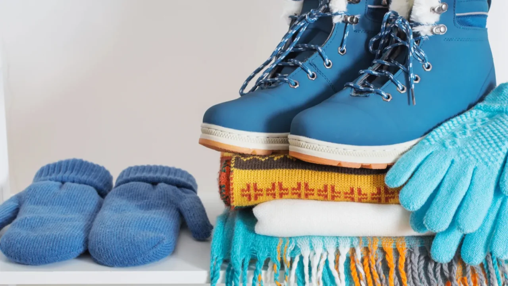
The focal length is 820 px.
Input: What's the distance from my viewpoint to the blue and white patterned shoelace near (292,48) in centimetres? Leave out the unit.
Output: 93.5
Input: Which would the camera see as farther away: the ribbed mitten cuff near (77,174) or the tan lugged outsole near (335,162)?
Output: ribbed mitten cuff
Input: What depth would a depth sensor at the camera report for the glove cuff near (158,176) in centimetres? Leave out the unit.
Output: 106.2
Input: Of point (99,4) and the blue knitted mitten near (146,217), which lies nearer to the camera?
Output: blue knitted mitten near (146,217)
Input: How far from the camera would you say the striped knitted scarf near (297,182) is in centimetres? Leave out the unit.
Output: 85.5
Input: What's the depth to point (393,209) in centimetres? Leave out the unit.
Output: 84.9
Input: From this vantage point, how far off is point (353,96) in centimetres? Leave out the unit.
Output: 85.7
